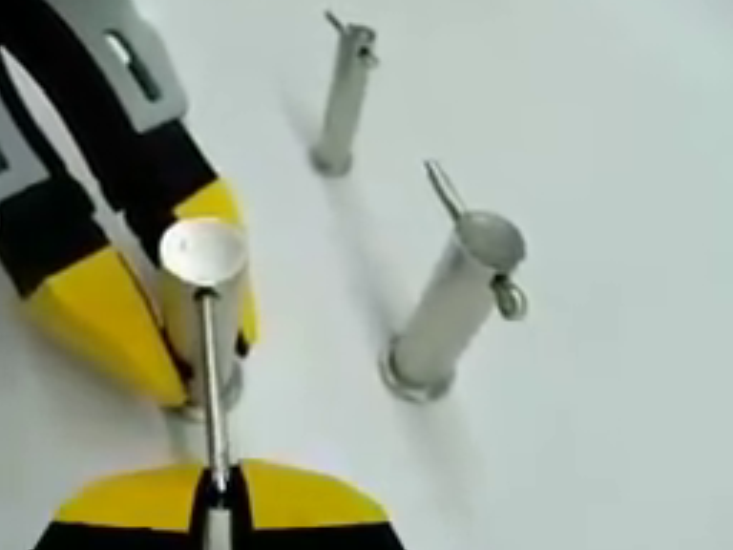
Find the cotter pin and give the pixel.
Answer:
(216, 393)

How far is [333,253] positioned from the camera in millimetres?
221

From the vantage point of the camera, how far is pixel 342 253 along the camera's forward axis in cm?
22.2

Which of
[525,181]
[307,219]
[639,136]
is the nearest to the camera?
[307,219]

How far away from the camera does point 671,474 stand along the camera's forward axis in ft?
0.633

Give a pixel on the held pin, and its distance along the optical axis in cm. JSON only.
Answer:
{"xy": [204, 270], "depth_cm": 12.5}

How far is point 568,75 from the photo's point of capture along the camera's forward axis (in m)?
0.347

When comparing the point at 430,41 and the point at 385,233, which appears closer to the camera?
the point at 385,233

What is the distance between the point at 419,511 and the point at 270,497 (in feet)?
0.272

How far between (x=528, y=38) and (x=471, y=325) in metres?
0.275

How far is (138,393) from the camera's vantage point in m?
0.170

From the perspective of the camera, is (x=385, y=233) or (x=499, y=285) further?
(x=385, y=233)

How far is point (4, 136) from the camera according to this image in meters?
0.122

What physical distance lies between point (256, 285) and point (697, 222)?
0.231m

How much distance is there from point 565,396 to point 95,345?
155 millimetres

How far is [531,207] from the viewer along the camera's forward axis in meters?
0.261

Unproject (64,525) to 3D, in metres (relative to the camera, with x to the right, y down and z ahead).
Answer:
(-0.042, 0.039, 0.077)

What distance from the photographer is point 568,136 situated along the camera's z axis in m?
0.305

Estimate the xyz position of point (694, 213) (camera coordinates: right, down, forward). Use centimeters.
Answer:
(17.8, -2.5, 29.0)
